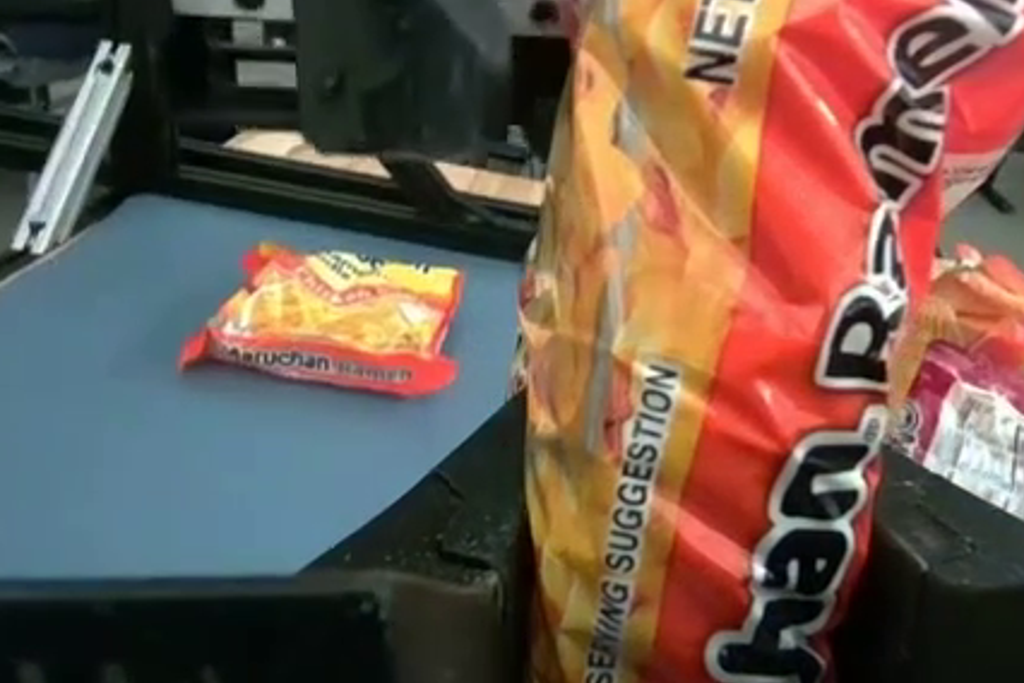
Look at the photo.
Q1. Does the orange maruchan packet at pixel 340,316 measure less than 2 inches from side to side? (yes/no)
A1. no

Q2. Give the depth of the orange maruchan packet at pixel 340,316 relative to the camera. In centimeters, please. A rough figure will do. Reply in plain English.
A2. From where the picture was taken, the orange maruchan packet at pixel 340,316 is about 41 centimeters away.

